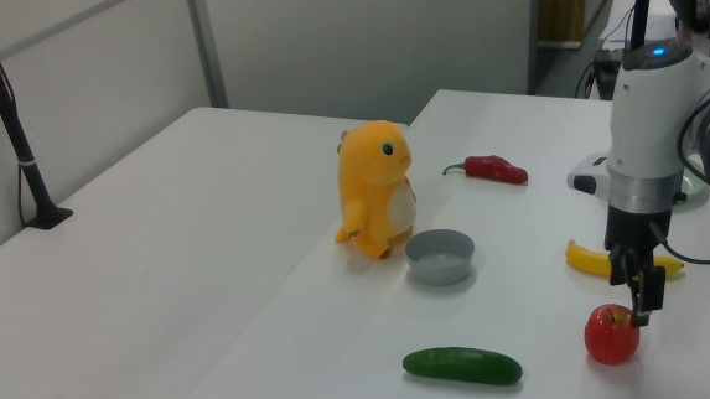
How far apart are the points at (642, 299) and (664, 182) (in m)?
0.148
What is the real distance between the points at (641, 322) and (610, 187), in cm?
19.2
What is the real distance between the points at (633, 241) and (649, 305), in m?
0.084
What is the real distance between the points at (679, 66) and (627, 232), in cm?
20.8
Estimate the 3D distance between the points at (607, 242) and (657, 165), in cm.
20.5
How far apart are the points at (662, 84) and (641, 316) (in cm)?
30.4
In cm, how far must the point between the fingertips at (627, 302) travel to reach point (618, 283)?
4.3
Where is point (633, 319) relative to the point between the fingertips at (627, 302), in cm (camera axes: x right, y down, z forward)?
-0.7, 2.0, -4.8
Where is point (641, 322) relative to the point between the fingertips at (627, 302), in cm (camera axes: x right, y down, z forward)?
0.2, 2.5, -5.0
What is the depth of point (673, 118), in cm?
81.1
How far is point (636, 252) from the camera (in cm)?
93.5
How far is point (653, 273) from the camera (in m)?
0.909
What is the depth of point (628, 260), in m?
0.953
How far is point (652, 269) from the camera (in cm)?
91.2
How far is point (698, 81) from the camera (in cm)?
80.5
